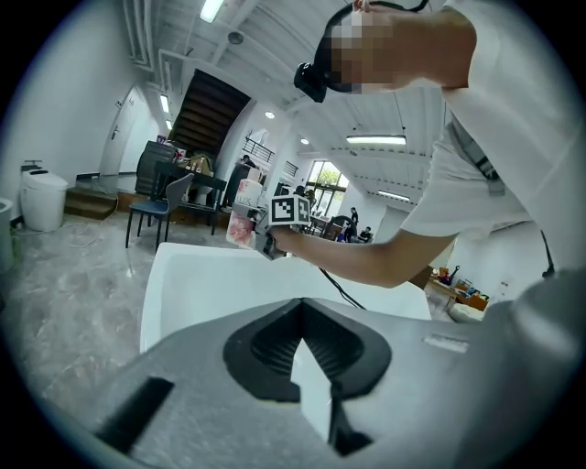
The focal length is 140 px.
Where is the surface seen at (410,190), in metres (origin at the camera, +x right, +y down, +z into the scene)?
(3.830, -1.371, 3.677)

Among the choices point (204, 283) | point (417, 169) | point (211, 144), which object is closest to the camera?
point (204, 283)

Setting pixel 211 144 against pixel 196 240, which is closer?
pixel 196 240

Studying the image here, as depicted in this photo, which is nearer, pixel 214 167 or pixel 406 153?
pixel 406 153

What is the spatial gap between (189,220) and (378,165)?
4.788 meters

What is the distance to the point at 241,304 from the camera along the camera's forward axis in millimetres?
338

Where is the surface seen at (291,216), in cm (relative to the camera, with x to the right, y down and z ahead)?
(-0.8, -3.2, 29.5)

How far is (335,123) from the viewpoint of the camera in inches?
98.46

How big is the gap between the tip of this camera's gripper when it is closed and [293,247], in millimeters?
214

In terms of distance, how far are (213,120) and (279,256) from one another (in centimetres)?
402.7

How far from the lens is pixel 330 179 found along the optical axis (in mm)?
4880

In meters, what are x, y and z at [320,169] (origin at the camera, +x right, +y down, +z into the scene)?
(0.994, -2.426, 5.028)

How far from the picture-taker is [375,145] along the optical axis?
8.704ft

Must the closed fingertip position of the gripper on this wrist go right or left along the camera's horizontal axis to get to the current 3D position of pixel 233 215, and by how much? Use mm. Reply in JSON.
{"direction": "left", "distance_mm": 184}

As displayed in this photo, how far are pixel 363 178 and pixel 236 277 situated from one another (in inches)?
212.99

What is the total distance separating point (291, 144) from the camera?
2.795 m

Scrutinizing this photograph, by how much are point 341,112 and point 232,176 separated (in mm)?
2568

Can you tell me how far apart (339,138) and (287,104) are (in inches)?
59.70

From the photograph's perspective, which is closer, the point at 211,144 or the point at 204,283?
the point at 204,283

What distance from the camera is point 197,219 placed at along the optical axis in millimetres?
2125

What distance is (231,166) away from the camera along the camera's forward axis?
7.937ft

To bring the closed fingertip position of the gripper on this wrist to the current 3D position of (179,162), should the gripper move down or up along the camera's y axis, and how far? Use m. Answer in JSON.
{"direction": "up", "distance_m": 1.190}

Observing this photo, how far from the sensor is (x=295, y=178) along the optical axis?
550.1 centimetres

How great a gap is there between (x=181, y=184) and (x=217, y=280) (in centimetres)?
114.9

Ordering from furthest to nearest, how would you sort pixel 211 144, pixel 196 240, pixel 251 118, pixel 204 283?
pixel 211 144, pixel 251 118, pixel 196 240, pixel 204 283

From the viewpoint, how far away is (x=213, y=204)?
7.473 ft

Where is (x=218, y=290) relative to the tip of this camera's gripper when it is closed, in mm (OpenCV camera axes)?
(-216, 108, 217)
